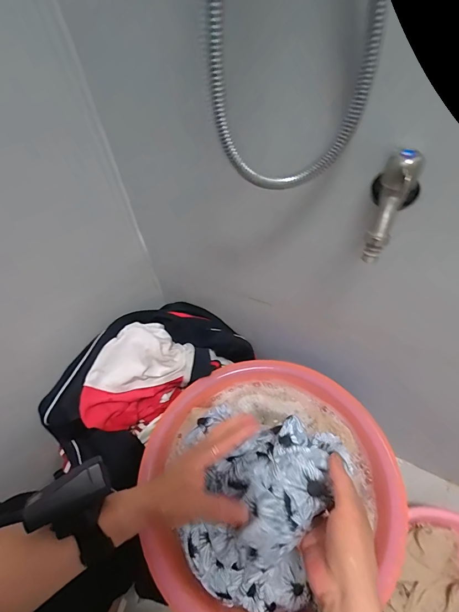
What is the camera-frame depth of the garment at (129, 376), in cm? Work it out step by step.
Edges: (85, 377), (190, 376)
Actual size parallel to the image plane ≈ 17.2 cm
Size in pixels = √((190 − 85)² + (377 − 376)²) = 105 px
Focal length ≈ 340 px
Distance from the camera = focal length × actual size ÷ size in pixels = 340 × 17.2 ÷ 105 = 55.7 cm
